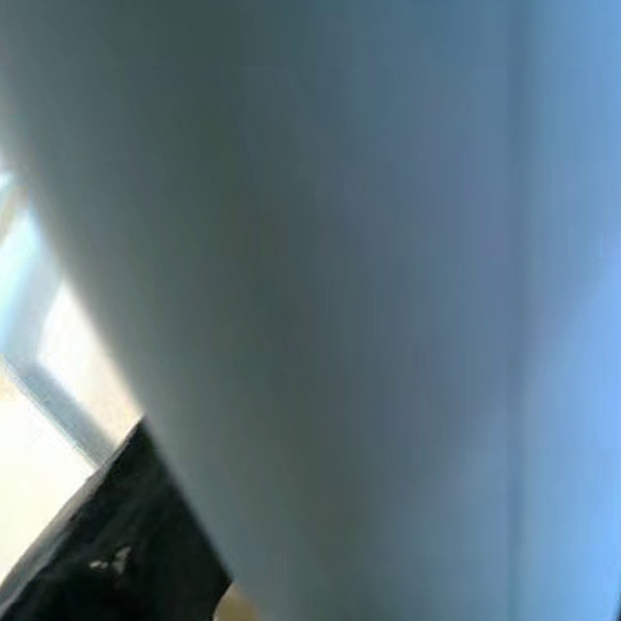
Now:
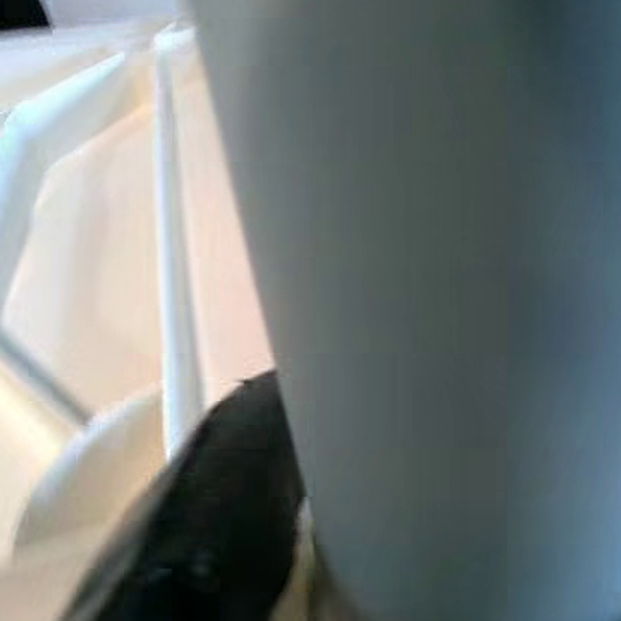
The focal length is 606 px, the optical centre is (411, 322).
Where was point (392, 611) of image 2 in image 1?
out of view
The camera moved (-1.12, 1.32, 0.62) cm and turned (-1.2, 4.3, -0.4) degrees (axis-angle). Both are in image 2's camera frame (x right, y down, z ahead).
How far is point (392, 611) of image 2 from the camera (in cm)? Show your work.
Match in image 1: out of view, so can't triangulate
Depth by eye ≈ 5.9 cm
